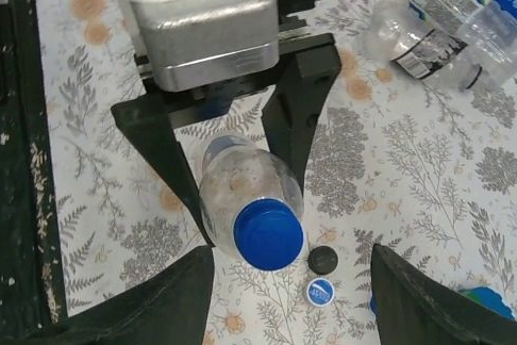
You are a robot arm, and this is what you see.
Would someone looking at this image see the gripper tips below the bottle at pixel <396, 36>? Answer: yes
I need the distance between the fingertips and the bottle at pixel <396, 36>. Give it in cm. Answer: 39.8
